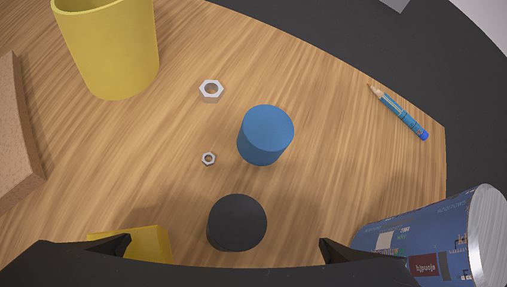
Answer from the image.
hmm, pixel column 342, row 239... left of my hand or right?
right
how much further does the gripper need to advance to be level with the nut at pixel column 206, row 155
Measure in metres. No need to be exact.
0.09
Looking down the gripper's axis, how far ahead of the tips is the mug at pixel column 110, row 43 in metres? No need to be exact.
0.06
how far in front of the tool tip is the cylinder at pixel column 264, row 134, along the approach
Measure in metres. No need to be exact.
0.08
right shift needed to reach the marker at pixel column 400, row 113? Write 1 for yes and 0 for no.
1
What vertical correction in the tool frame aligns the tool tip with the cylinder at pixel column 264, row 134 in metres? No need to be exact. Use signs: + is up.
0.04
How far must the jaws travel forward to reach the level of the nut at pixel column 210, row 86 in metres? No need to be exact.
0.13
